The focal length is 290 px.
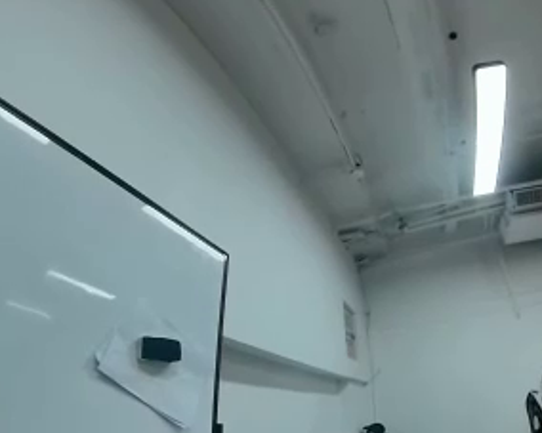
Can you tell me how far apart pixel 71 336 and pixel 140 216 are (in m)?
0.363

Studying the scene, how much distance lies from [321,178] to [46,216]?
238.6 centimetres

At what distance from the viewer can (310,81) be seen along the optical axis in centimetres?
188.8

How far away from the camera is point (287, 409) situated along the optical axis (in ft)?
4.924

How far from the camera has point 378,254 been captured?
364.8 cm

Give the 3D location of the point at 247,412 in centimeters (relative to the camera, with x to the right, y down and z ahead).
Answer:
(-13.4, 96.4, 120.1)

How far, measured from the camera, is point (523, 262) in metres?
2.727

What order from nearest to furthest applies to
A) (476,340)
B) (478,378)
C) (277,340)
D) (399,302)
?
(277,340) → (478,378) → (476,340) → (399,302)

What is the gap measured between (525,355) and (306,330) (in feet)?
8.438

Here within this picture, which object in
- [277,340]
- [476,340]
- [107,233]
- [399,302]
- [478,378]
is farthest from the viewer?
[399,302]

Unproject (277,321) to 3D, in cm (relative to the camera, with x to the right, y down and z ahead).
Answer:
(3.3, 56.0, 147.9)

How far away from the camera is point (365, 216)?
10.162ft

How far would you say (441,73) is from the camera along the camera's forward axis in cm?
201.3

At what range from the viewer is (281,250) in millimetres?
1833

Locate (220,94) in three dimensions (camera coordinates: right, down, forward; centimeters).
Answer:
(-30.8, -76.2, 182.5)

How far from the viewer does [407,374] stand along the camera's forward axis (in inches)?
103.51

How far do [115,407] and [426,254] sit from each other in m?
3.718

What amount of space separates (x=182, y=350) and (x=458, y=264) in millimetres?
3498

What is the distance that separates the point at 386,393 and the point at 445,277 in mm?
1577

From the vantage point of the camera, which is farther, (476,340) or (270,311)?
(476,340)

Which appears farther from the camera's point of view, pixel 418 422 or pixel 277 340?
pixel 418 422

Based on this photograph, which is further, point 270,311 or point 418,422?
point 418,422

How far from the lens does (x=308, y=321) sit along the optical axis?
1820 millimetres
